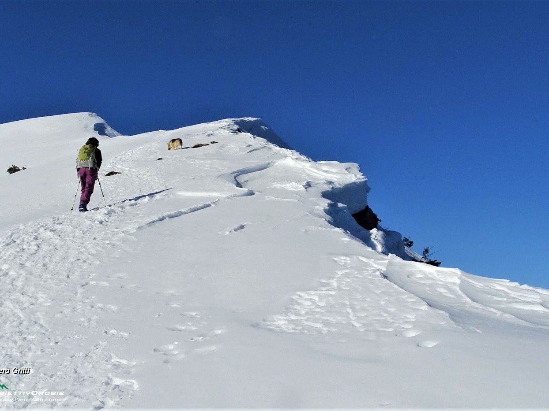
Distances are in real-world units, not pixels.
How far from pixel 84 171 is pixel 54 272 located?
175 inches

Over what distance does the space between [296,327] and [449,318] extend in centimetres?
149

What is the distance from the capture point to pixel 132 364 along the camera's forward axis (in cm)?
359

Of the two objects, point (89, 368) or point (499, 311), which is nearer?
point (89, 368)

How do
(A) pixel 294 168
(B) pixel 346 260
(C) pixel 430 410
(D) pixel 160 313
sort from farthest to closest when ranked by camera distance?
1. (A) pixel 294 168
2. (B) pixel 346 260
3. (D) pixel 160 313
4. (C) pixel 430 410

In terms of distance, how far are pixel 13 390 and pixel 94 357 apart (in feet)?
2.05

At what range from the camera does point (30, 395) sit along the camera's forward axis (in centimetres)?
325

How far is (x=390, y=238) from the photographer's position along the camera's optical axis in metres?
13.8

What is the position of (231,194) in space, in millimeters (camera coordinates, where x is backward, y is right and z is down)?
(-10556, -1055, -282)

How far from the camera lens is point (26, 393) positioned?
328cm

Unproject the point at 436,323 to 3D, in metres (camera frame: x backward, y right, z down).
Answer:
(-4.14, 1.53, 1.12)

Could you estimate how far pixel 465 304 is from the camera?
5.09m

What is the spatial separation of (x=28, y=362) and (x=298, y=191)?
343 inches

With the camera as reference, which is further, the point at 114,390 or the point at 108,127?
the point at 108,127

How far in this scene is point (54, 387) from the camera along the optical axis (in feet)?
10.9

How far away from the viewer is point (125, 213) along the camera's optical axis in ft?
28.2

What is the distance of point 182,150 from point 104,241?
36.2 ft

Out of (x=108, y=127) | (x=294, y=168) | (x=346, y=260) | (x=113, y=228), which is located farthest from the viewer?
(x=108, y=127)

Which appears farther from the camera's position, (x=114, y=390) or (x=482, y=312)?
(x=482, y=312)

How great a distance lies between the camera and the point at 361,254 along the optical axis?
21.7 ft

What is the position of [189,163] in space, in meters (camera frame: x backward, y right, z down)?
(-14.88, -2.92, -1.45)

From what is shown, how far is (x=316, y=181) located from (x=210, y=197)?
4254 millimetres

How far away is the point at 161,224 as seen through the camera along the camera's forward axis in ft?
26.3
